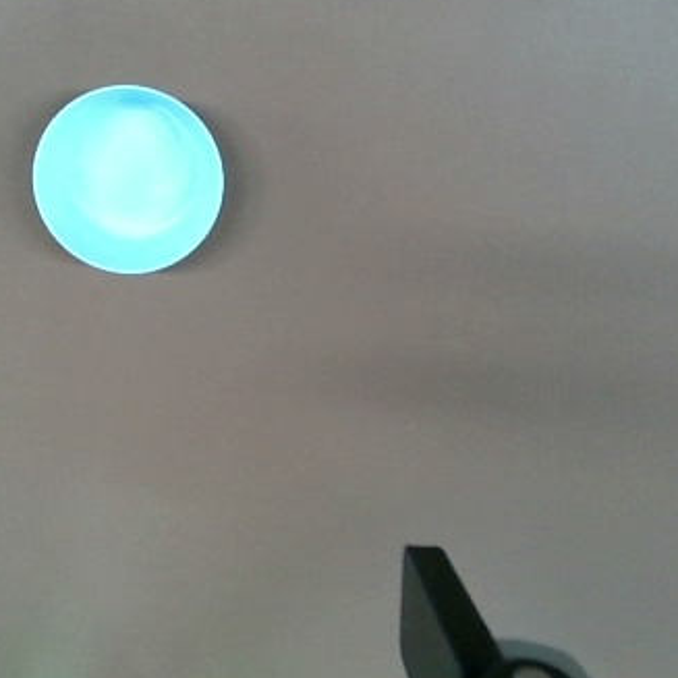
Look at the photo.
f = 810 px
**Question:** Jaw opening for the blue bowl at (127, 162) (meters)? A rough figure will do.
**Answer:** 0.12 meters.

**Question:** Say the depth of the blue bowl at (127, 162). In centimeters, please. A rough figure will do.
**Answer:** 54 centimeters.

